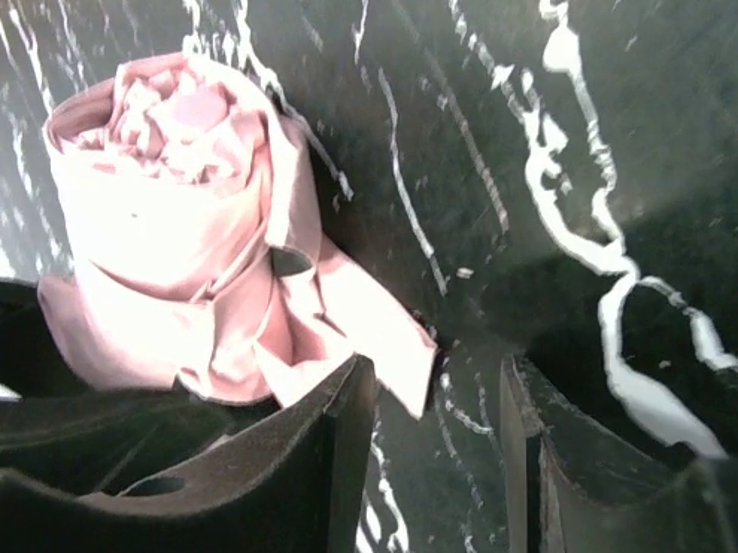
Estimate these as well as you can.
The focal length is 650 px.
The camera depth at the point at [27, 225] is 55 centimeters.
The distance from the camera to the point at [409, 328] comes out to 17 centimeters.
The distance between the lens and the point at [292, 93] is 18 centimeters.
